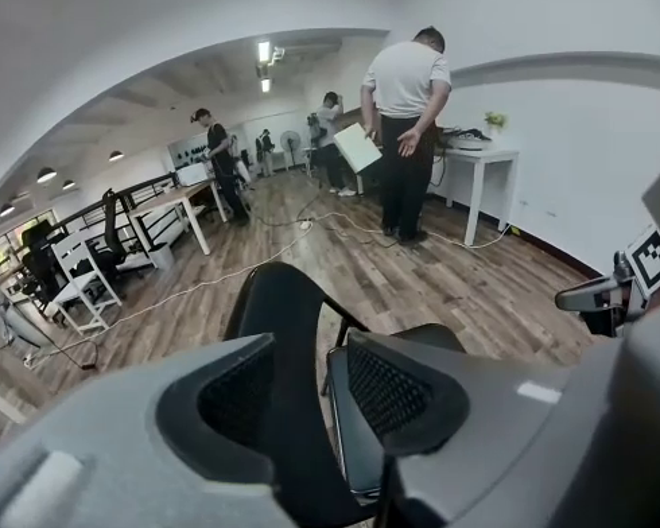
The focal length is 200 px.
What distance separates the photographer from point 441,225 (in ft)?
6.397

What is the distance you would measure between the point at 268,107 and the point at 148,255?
5849mm

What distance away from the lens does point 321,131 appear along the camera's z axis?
9.147ft

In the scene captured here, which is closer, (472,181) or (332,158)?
(472,181)

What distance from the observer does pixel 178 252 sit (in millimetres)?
2272

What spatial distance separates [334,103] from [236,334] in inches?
141.52

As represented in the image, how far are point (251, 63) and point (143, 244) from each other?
5.189m

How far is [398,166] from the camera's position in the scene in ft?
4.727

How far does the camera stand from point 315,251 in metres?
1.899

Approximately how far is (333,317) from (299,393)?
0.975 metres

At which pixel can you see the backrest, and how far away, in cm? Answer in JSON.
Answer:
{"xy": [286, 306], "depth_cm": 35.2}

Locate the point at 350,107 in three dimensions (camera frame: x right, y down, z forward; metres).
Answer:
(0.491, -3.163, 3.408)

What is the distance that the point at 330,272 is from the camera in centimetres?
160.9

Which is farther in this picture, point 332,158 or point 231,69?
point 231,69

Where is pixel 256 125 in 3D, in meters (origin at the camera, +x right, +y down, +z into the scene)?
(-2.319, -4.414, 5.338)

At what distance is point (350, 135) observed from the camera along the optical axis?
1346mm

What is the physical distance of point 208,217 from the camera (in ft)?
11.092

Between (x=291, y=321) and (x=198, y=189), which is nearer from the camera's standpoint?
(x=291, y=321)
